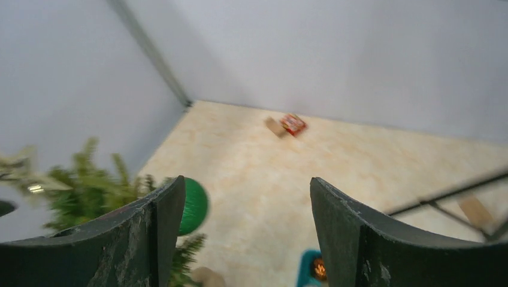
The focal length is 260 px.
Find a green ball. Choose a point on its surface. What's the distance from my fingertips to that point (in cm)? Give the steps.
Where the fingertips would meet: pixel (247, 181), depth ≈ 14.9 cm
Green ball: pixel (196, 197), depth ≈ 32.7 cm
Forward = object depth - fingertip depth = 32.7 - 14.9 = 17.8 cm
Right of the fingertips ≈ -6.8 cm
Down from the fingertips ≈ 4.6 cm
Distance = √(forward² + right² + down²) = √(17.8² + (-6.8)² + 4.6²) = 19.6 cm
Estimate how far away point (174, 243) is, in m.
0.126
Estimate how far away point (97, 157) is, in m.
0.807
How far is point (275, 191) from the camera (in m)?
0.645
